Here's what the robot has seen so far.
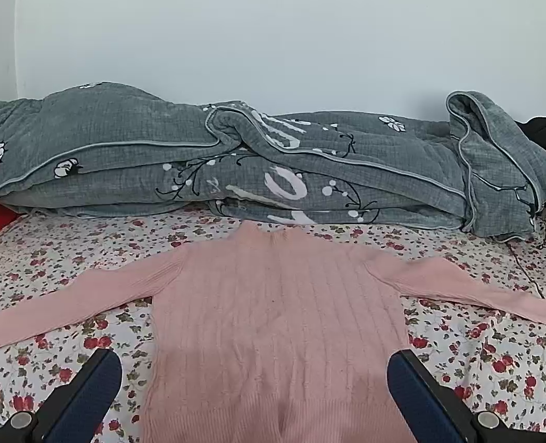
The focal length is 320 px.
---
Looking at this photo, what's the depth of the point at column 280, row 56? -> approximately 87.9cm
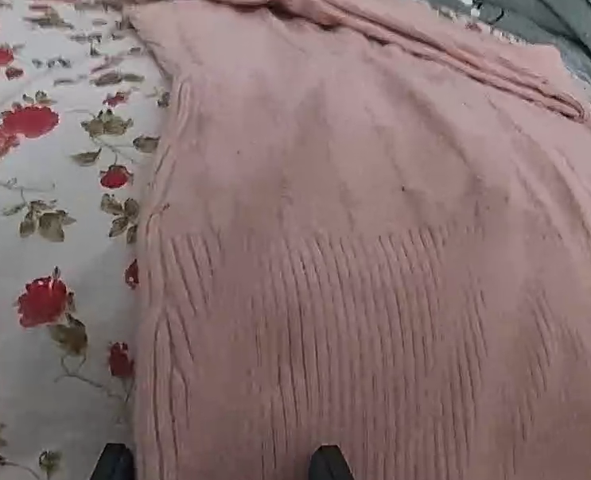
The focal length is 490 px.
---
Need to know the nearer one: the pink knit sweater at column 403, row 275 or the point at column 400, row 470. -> the point at column 400, row 470
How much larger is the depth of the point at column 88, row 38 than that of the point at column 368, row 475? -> approximately 9.1cm
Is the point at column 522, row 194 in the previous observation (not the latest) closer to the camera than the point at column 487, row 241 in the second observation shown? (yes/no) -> no
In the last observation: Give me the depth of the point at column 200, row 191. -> approximately 13.8cm
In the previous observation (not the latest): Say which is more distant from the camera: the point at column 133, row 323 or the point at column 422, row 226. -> the point at column 422, row 226
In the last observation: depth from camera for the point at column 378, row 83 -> approximately 21.8cm
